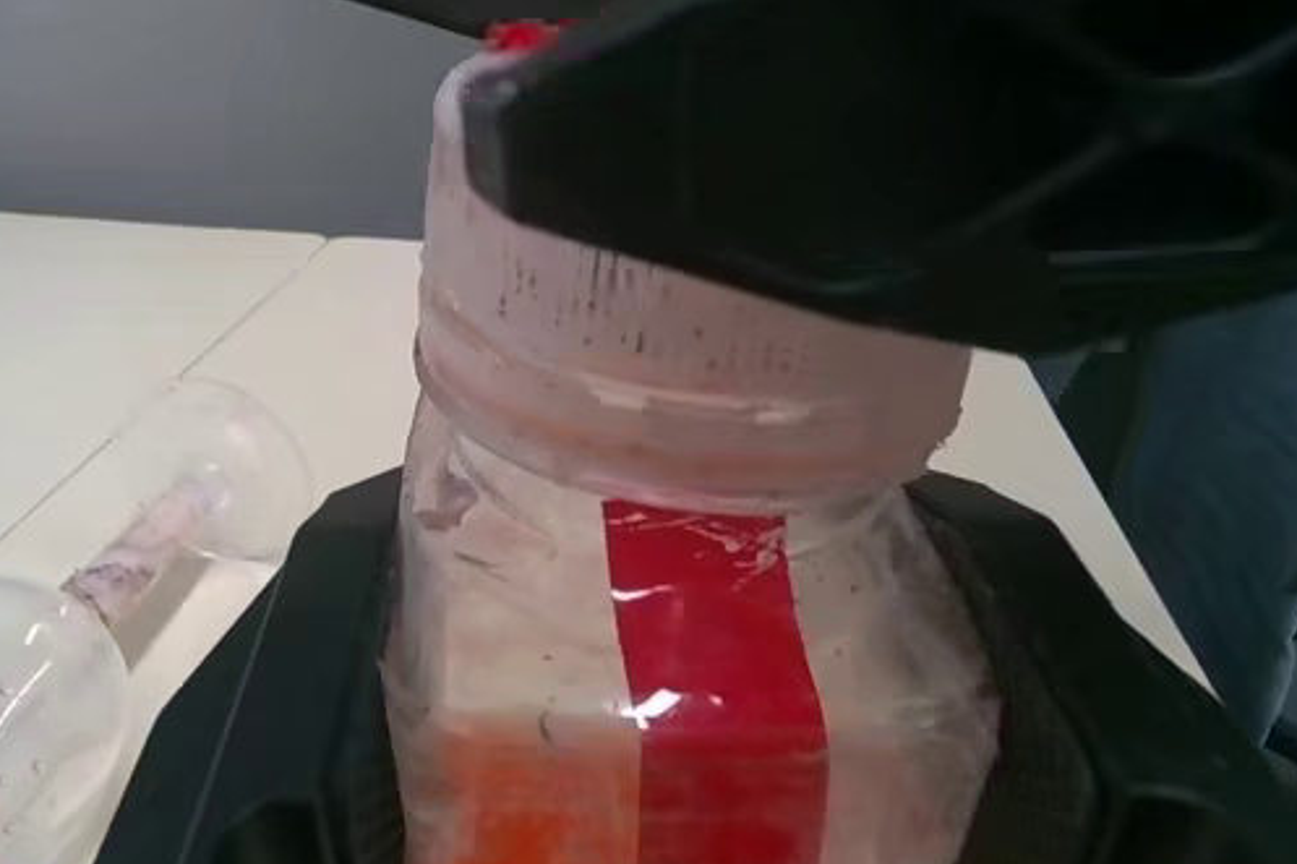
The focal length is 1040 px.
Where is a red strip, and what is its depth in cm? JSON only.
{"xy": [734, 758], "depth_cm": 6.0}
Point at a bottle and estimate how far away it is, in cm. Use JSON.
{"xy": [690, 693], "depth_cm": 6.0}
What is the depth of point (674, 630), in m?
0.062
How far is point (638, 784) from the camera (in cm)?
6.1
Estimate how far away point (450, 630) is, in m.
0.064
